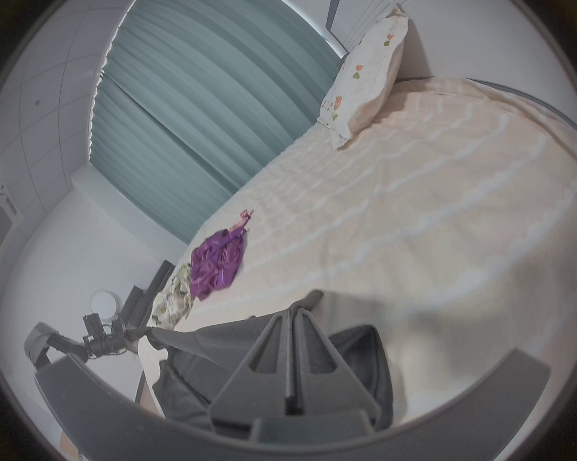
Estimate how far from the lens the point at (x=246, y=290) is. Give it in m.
0.299m
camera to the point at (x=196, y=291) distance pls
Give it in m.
0.415m
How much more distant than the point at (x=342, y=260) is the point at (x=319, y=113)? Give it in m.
0.985m
